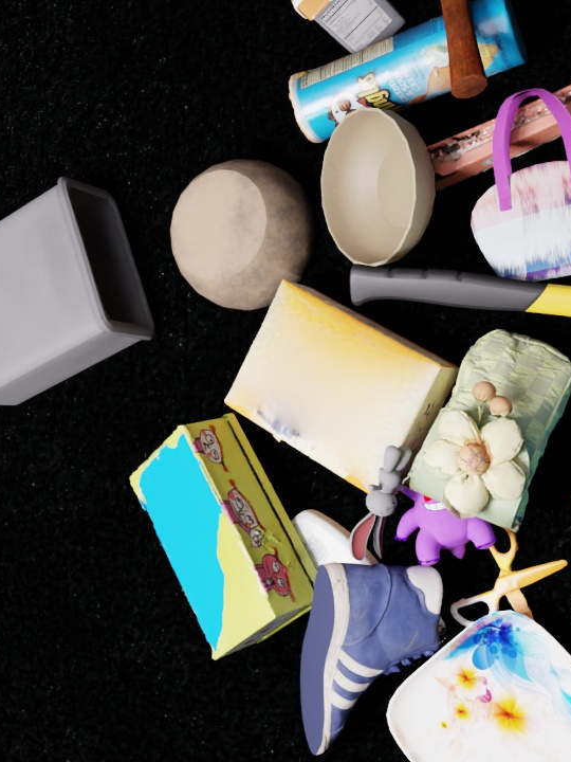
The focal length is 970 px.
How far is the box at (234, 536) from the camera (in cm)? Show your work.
Opposite edges: (178, 426), (276, 632)
Actual size ≈ 23.5 cm
Apparent size = √((276 - 178)² + (632 - 426)²) = 228 px
Depth = focal length · actual size / apparent size = 970 · 23.5 / 228 = 100.0 cm
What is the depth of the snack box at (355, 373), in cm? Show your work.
Opposite edges: (251, 342), (424, 437)
Actual size ≈ 19.6 cm
Apparent size = √((424 - 251)² + (437 - 342)²) = 197 px
Depth = focal length · actual size / apparent size = 970 · 19.6 / 197 = 96.5 cm
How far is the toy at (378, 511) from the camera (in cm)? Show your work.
Opposite edges: (396, 446), (360, 561)
Actual size ≈ 11.3 cm
Apparent size = √((396 - 360)² + (561 - 446)²) = 121 px
Depth = focal length · actual size / apparent size = 970 · 11.3 / 121 = 90.6 cm
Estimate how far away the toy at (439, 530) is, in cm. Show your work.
Opposite edges: (401, 492), (494, 533)
Actual size ≈ 9.7 cm
Apparent size = √((494 - 401)² + (533 - 492)²) = 102 px
Depth = focal length · actual size / apparent size = 970 · 9.7 / 102 = 92.2 cm
